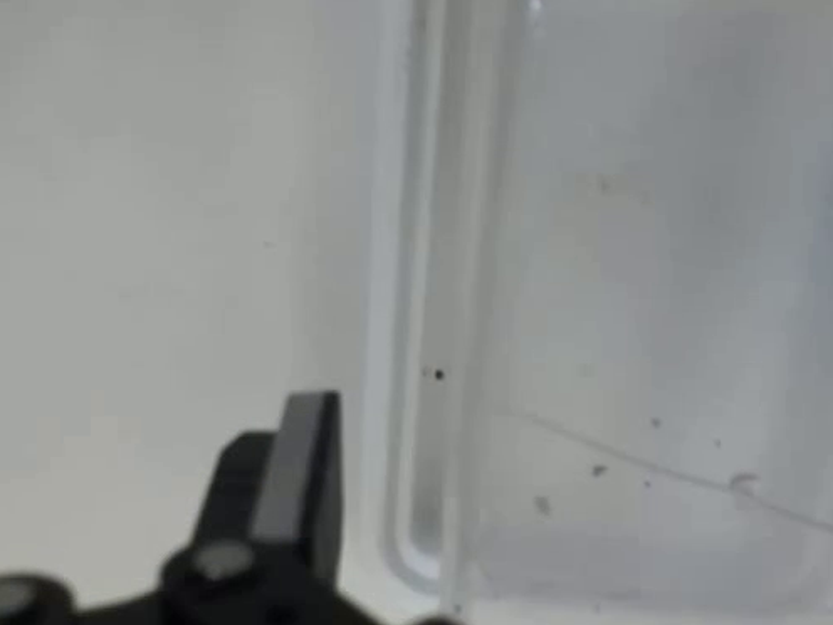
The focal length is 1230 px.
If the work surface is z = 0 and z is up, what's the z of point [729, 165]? 0.0 cm
